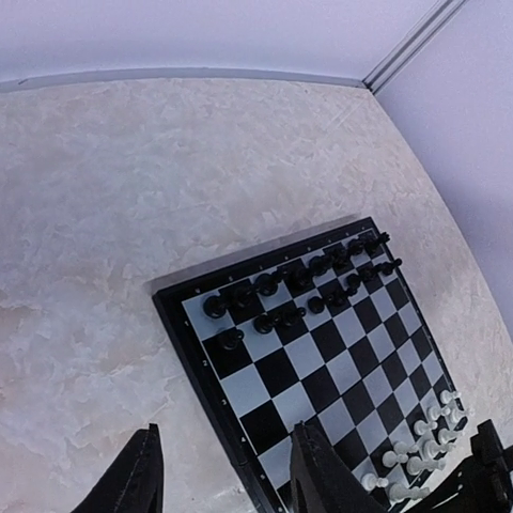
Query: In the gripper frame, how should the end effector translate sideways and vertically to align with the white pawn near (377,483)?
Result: The gripper should go 13.7 centimetres to the right and 21.3 centimetres down.
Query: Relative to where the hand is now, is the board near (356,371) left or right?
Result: Confirmed: right.
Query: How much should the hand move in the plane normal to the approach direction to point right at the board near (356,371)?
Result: The sideways and vertical offset from the gripper's axis to the board near (356,371) is 12.2 centimetres to the right and 14.6 centimetres down.
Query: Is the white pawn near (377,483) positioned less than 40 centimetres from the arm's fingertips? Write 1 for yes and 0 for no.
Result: 1
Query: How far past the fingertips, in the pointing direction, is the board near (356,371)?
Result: I'd say 17.7 centimetres.
